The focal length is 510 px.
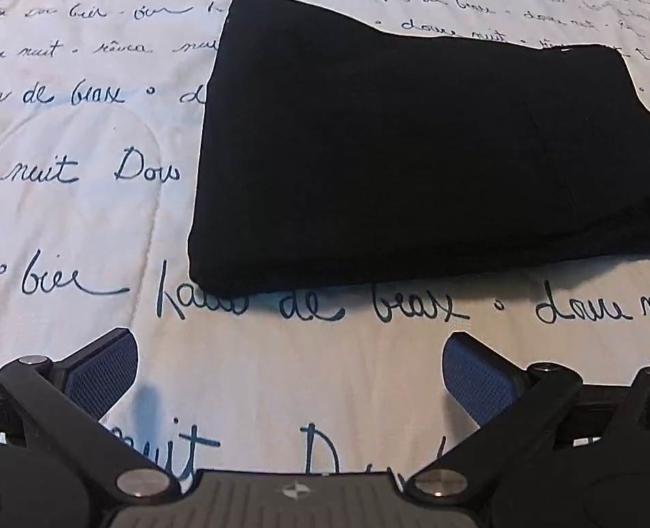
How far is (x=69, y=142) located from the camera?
24.4 centimetres

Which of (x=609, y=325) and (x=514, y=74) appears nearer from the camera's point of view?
(x=609, y=325)

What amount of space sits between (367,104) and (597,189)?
11.7 centimetres

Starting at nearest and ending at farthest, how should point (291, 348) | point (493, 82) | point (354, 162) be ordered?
point (291, 348) → point (354, 162) → point (493, 82)

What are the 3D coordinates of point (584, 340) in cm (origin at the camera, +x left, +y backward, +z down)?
(-10.7, -18.9, 3.3)

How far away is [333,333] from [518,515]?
0.433 ft

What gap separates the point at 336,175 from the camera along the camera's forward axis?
19.9 cm

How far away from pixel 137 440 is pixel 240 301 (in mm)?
66

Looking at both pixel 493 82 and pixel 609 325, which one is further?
pixel 493 82

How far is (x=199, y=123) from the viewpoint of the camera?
10.26 inches

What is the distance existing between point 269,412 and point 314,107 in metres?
0.139

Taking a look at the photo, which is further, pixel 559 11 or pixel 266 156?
pixel 559 11

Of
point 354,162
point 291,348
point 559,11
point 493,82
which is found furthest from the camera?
point 559,11

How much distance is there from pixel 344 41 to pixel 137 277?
180mm

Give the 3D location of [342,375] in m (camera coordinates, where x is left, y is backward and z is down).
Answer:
(-0.006, -0.176, 0.039)

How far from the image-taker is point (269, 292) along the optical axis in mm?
195

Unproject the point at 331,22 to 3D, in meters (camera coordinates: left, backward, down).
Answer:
(-0.006, -0.291, -0.149)

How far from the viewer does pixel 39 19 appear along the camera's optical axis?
344 millimetres

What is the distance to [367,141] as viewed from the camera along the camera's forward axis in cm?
21.6

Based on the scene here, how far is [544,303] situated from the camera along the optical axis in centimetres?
20.1

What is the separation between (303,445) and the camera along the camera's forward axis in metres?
0.159

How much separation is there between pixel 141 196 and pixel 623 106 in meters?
0.274

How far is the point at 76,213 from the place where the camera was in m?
0.213
